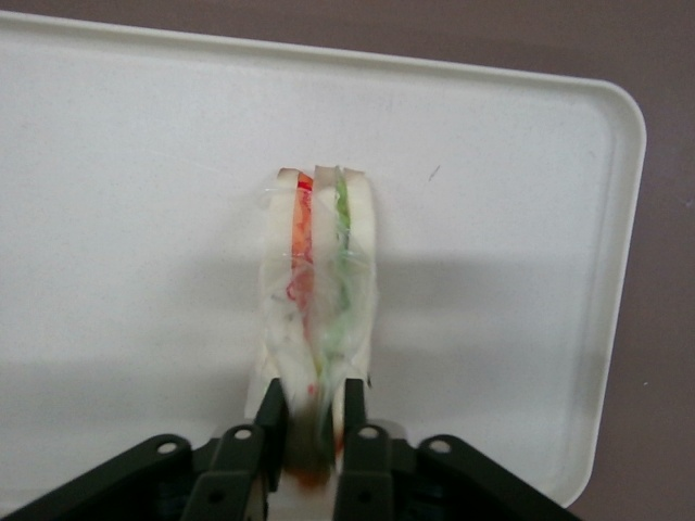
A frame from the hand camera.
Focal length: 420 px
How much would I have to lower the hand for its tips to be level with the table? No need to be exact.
80 mm
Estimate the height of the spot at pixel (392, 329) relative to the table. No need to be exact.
0 mm
